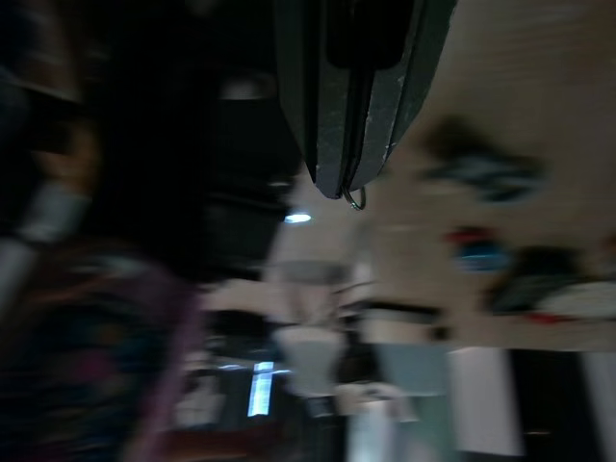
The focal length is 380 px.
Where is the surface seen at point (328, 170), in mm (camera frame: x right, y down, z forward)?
(5, -16, 89)

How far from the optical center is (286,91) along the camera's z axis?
7.2cm

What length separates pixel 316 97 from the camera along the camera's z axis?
7.1 cm

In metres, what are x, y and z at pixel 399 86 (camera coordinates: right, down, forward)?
(0.017, -0.028, 0.069)

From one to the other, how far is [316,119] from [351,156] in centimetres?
1.4

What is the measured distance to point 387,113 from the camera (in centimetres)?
7.3

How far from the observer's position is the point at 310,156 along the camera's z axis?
0.085m

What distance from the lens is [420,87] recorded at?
7.0 centimetres

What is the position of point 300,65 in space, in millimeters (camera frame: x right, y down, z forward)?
(-1, -30, 67)

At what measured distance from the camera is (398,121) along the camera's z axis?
3.00 inches

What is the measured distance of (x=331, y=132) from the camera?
78 mm

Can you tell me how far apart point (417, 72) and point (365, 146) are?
0.063 ft

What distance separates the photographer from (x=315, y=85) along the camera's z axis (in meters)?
0.069

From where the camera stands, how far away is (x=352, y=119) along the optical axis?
75mm
